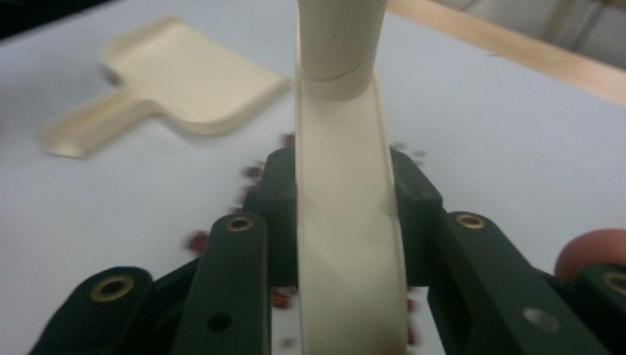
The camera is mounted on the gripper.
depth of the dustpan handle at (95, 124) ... 24.7 cm
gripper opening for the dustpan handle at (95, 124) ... 3.3 cm
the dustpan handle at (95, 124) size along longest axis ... 7.9 cm
